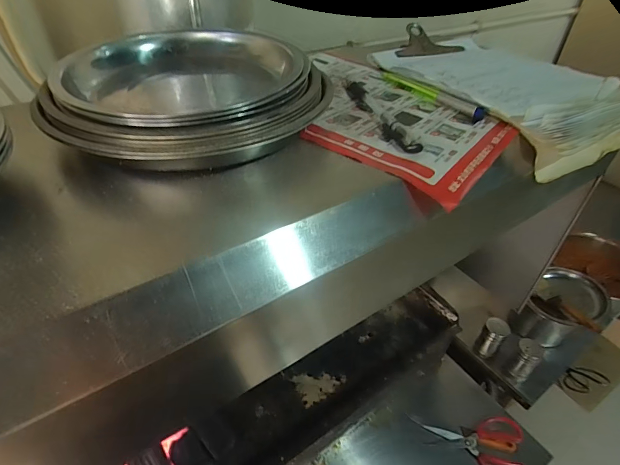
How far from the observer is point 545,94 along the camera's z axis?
13.69 inches

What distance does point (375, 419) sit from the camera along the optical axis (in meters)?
0.740

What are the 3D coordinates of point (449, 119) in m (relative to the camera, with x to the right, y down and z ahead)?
(0.126, -0.102, 0.329)

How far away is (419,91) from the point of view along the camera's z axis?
14.89 inches

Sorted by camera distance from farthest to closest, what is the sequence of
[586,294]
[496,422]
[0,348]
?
[586,294] > [496,422] > [0,348]

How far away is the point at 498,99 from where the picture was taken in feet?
1.116

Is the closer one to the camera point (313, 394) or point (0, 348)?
point (0, 348)

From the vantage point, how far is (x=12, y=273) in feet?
0.604

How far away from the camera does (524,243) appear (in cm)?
59.0

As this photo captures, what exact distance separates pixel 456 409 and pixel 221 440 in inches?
19.65

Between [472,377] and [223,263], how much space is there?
818 mm

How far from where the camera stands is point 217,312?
0.191 m

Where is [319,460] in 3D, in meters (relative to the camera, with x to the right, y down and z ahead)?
(0.019, 0.422, 0.688)

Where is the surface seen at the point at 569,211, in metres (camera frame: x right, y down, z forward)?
(0.368, -0.030, 0.512)

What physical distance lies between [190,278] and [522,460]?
2.563 feet

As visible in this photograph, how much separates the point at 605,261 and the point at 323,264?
1049 millimetres

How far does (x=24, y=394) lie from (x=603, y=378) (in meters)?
1.159

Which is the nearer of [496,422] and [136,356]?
[136,356]

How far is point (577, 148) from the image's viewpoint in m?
0.308

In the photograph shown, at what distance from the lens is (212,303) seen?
19.1 cm

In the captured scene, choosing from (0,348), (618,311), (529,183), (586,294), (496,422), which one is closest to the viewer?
(0,348)

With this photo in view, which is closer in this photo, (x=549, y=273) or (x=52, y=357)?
(x=52, y=357)

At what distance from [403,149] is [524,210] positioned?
0.156 metres
